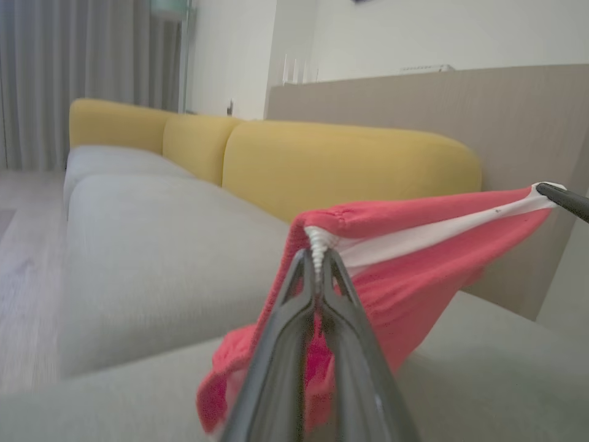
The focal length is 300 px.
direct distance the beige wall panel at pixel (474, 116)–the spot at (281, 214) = 0.68 meters.
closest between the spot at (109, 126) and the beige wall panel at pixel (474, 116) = The beige wall panel at pixel (474, 116).
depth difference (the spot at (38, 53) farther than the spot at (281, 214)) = 1.52 meters.
